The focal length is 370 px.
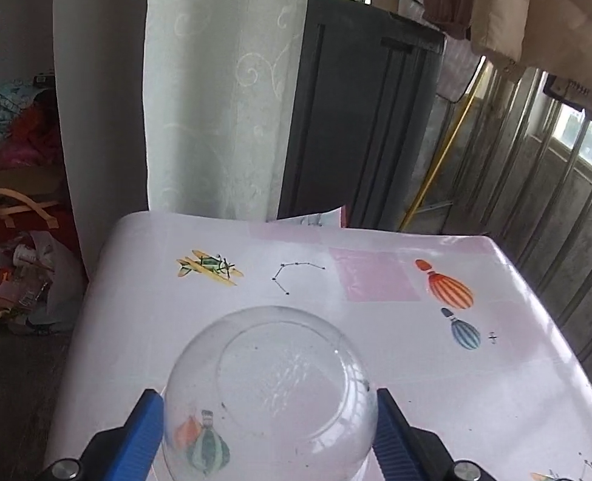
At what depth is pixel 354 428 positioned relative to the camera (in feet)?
0.278

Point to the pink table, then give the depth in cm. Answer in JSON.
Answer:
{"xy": [473, 401], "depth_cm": 30.7}

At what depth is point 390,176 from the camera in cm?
89.1

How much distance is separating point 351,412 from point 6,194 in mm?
984

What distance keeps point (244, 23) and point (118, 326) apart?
524 mm

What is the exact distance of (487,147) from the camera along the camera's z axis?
143.0 centimetres

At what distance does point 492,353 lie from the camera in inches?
14.32

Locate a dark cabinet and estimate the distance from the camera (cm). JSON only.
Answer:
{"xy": [358, 122], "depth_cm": 80.4}

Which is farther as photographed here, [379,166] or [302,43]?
[379,166]

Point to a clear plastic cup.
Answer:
(270,365)

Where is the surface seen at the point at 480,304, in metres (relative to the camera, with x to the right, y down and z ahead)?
(0.236, 0.072, 0.429)

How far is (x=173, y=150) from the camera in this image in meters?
0.617

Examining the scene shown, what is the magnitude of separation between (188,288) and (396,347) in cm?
21.3

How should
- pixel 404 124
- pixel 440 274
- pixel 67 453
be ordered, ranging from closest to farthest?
1. pixel 67 453
2. pixel 440 274
3. pixel 404 124

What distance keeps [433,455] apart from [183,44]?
0.633m

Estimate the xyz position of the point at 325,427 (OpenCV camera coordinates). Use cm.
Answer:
(0.8, 4.4, 8.2)

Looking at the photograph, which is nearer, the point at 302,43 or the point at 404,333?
the point at 404,333

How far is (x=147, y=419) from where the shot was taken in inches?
3.23

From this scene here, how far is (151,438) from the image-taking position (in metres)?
0.081

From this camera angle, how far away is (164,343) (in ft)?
0.973
